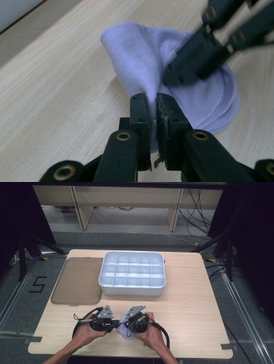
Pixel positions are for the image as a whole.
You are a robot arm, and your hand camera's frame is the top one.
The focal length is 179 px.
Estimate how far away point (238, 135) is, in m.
0.13
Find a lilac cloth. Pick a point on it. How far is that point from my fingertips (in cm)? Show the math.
Where the fingertips would meet: pixel (151, 106), depth ≈ 11.4 cm
Lilac cloth: pixel (209, 98), depth ≈ 12.8 cm
Ahead = object depth - fingertip depth = 12.8 - 11.4 = 1.4 cm
Right of the fingertips ≈ 4.3 cm
Down from the fingertips ≈ -0.5 cm
Distance = √(ahead² + right² + down²) = √(1.4² + 4.3² + (-0.5)²) = 4.5 cm
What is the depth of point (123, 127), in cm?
7.9
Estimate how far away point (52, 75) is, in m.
0.15
